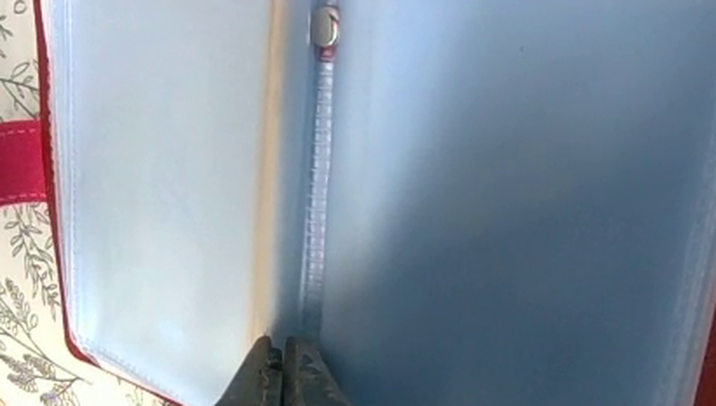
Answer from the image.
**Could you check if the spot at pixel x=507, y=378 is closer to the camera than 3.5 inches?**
No

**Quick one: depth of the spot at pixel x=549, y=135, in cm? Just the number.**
11

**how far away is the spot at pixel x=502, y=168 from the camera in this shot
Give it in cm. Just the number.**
12

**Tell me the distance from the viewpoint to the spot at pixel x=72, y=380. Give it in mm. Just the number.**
200

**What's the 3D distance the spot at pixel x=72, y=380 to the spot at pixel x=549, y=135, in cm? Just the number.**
15

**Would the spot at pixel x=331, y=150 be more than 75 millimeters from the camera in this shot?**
Yes

